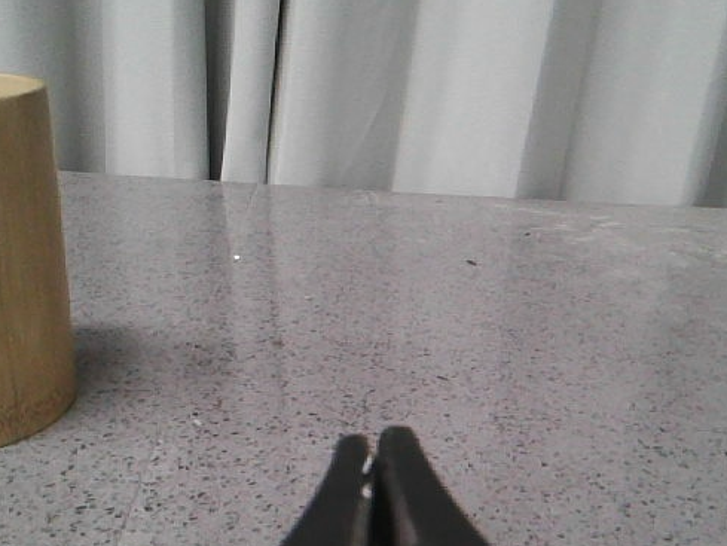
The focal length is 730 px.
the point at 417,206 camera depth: 64 cm
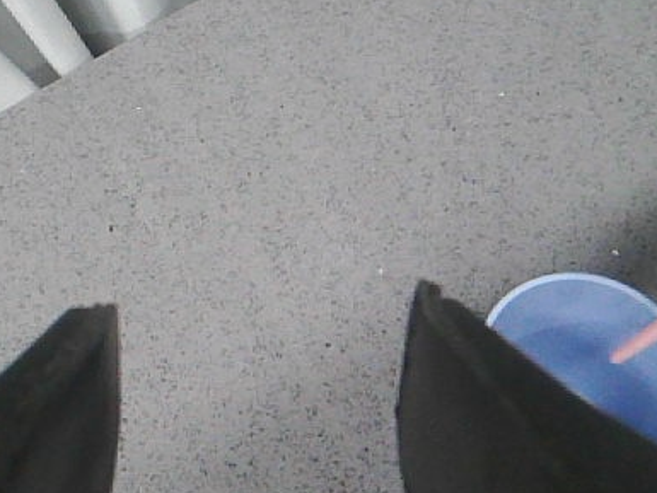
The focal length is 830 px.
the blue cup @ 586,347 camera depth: 40 cm
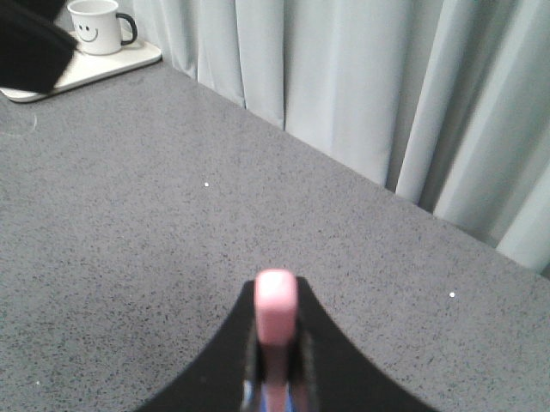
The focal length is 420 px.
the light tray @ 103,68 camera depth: 82 cm
